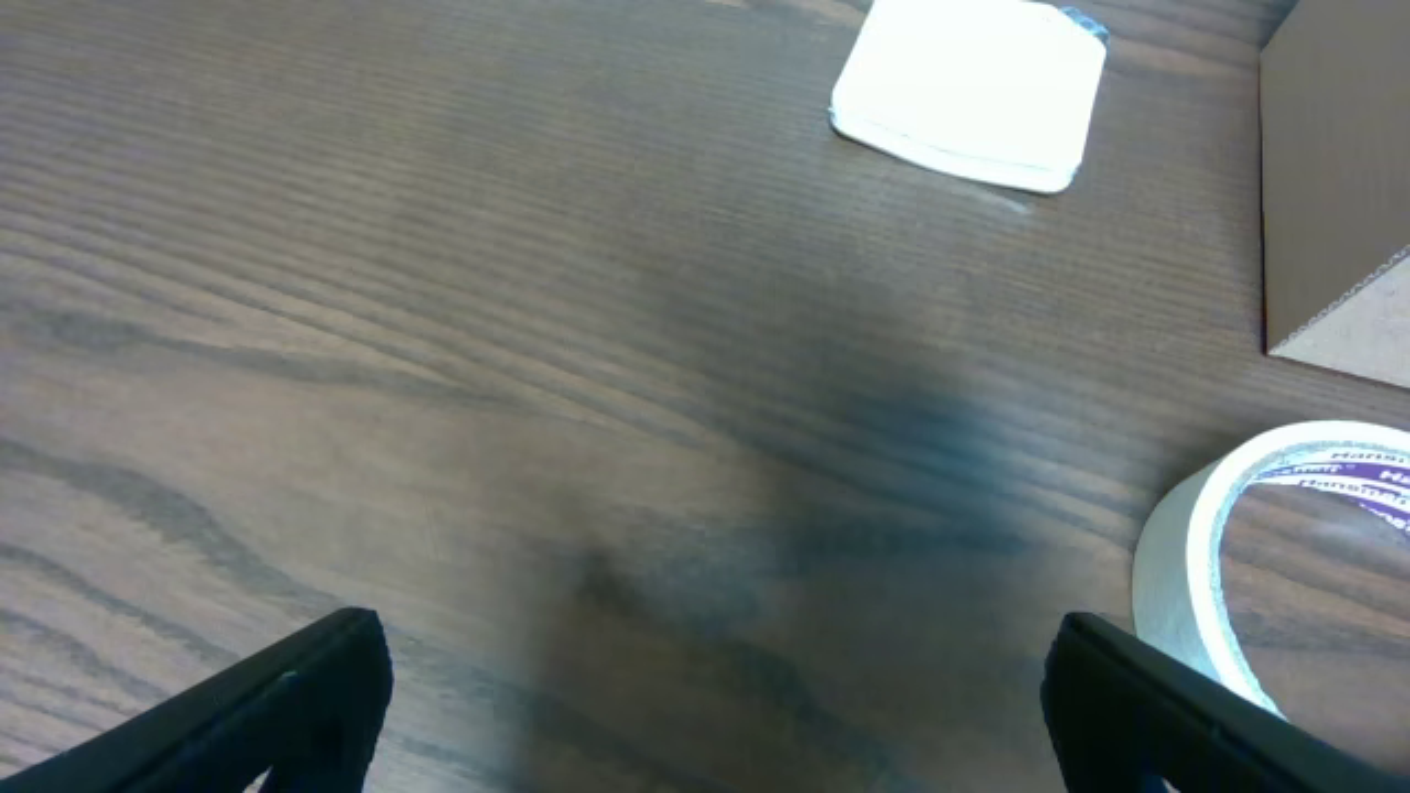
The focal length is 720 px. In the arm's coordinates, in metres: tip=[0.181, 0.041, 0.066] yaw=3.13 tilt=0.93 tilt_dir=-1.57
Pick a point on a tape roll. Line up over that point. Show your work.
Tape roll: at (1345, 459)
Going straight down, the gripper lands at: (708, 699)
Error right in the picture ≈ 0.152 m
Error up in the picture ≈ 0.052 m
Picture right, in the arm's axes = (cos(yaw), sin(yaw)) = (cos(3.13), sin(3.13)) = (-1.000, 0.012)
Picture up, in the arm's axes = (-sin(yaw), cos(yaw)) = (-0.012, -1.000)
Move = error right · picture right + error up · picture up = 0.152 · (-1.000, 0.012) + 0.052 · (-0.012, -1.000) = (-0.153, -0.050) m
New position = tip + move = (0.181, 0.041) + (-0.153, -0.050) = (0.028, -0.009) m
Length of the move = √((-0.153)² + (-0.050)²) = 0.161 m
Already lined up (within 0.02 m)? 0.161 ≥ 0.02, so no
